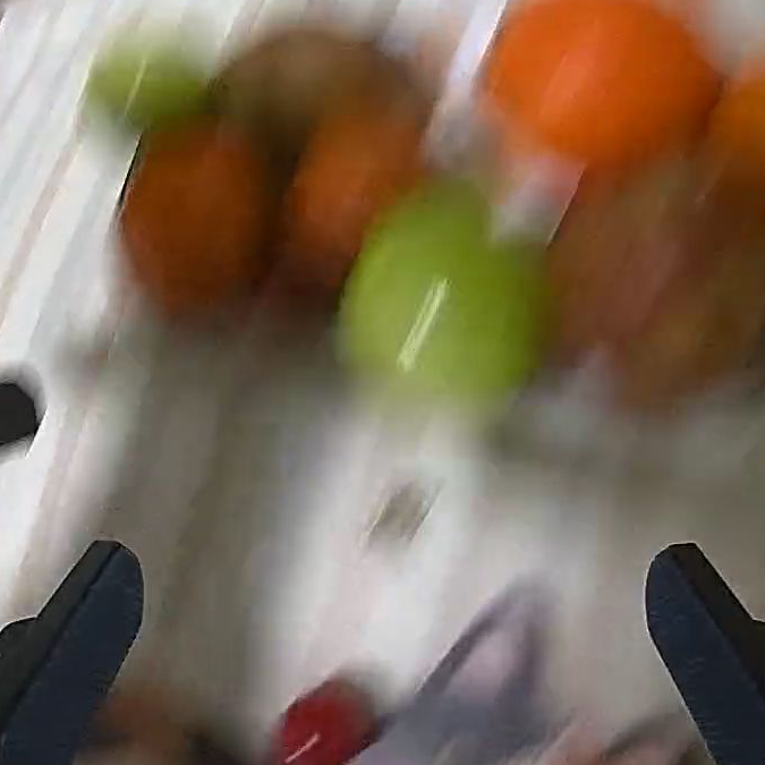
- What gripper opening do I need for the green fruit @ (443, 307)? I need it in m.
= 0.053
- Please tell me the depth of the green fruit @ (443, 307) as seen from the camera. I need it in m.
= 0.174
